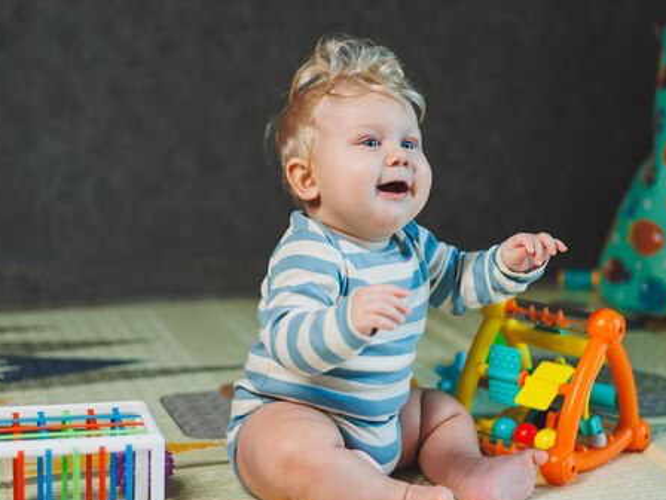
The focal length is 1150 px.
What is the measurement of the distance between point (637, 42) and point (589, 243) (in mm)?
408

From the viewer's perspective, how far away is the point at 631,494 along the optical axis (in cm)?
116

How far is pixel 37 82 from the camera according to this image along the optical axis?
6.41 feet

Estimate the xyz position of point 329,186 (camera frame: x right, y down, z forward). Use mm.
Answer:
(-4, -61, 1118)

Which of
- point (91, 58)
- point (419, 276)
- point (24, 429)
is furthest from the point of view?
point (91, 58)

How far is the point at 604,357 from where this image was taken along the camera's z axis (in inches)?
47.5

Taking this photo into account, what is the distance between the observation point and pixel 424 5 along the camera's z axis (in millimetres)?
2140

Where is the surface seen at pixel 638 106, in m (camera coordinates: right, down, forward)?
(0.61, -0.29, 2.31)

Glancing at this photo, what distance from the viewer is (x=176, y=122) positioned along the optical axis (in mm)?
2045

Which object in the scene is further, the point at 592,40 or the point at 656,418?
the point at 592,40

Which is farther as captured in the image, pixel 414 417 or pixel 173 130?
pixel 173 130

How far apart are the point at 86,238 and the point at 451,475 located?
1078mm

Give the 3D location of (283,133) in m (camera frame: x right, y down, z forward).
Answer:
(-0.05, -0.12, 1.17)

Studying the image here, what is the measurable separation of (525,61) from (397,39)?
0.88 ft

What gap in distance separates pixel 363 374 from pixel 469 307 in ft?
0.61

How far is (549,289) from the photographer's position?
85.0 inches

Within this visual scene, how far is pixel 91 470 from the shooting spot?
3.46ft

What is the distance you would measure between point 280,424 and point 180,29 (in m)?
1.12

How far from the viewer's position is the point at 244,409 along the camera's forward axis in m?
1.14

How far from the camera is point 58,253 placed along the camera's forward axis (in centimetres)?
202

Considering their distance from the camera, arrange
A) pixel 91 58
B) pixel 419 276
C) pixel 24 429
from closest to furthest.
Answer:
pixel 24 429
pixel 419 276
pixel 91 58

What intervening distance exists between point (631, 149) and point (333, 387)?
140 centimetres

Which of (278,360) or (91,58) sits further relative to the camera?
(91,58)
